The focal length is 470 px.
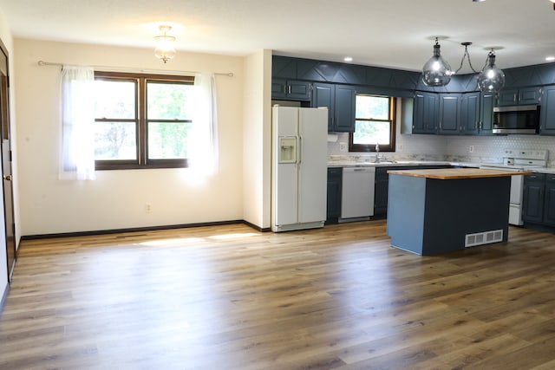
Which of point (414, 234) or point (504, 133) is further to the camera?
point (504, 133)

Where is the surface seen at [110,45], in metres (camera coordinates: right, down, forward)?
(-2.08, -1.74, 5.80)

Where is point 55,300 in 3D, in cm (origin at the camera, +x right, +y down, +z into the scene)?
(-174, 90, 364)

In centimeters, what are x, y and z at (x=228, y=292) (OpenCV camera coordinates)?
(-41, 89, 386)

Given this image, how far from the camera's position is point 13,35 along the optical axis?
522cm

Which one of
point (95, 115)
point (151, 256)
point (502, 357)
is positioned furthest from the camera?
point (95, 115)

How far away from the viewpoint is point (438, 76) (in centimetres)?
475

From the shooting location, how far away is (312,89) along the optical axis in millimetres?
6652

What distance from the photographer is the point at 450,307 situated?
3572mm

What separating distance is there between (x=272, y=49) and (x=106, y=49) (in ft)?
6.87

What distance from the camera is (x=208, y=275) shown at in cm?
433

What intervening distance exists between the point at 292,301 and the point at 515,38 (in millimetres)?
3870

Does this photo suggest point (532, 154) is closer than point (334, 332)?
No

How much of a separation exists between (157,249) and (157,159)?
1.52 metres

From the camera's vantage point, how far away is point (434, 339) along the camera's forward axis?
2996 millimetres

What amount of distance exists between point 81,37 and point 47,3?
4.77 ft

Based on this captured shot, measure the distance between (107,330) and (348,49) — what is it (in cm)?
443

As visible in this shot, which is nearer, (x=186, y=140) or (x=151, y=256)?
(x=151, y=256)

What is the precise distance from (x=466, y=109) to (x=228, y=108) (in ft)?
13.3

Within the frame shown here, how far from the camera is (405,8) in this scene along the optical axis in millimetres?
4023

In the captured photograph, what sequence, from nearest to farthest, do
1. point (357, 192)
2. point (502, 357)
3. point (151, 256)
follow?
point (502, 357) < point (151, 256) < point (357, 192)

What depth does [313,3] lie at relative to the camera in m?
3.90

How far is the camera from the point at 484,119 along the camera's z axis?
24.7ft
